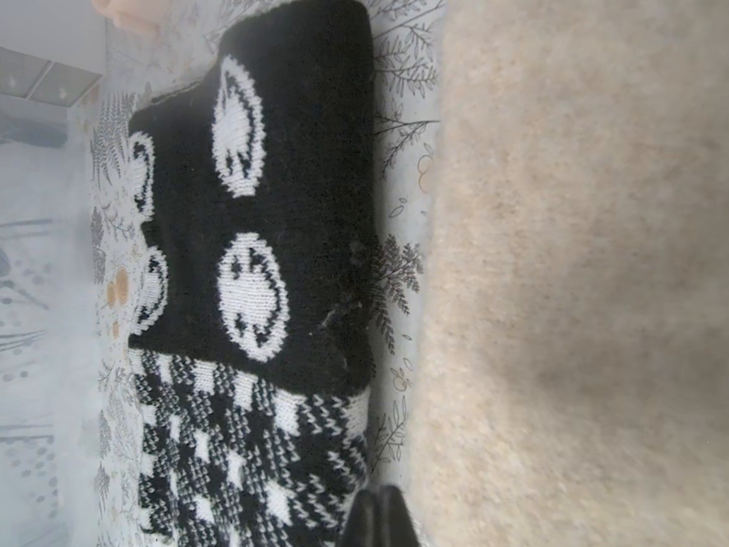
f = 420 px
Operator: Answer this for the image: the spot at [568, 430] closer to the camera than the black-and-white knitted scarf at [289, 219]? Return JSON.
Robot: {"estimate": true}
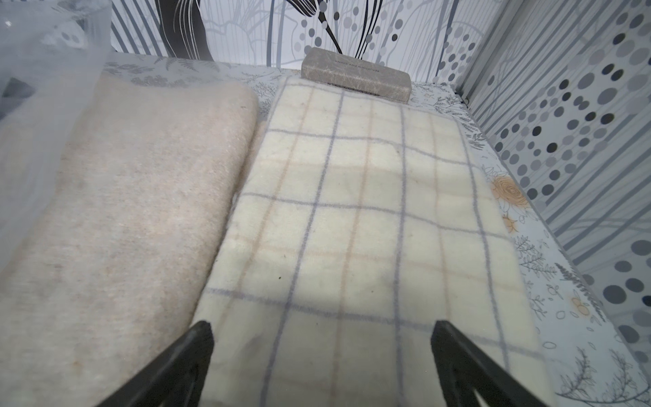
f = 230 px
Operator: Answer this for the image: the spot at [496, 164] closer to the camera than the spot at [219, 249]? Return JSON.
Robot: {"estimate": false}
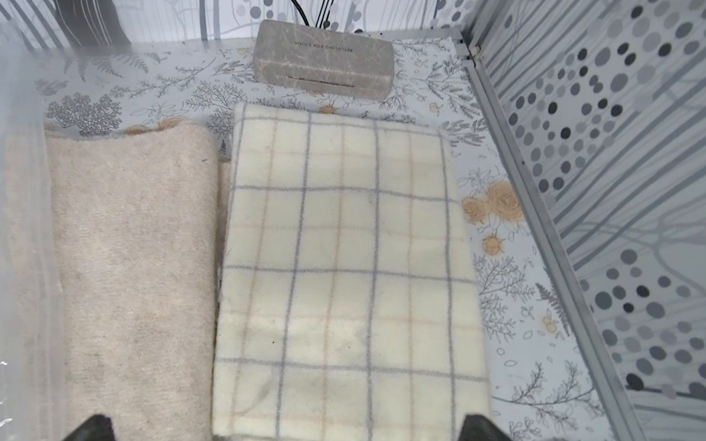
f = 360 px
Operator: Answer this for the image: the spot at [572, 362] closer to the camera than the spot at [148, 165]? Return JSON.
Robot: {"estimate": false}
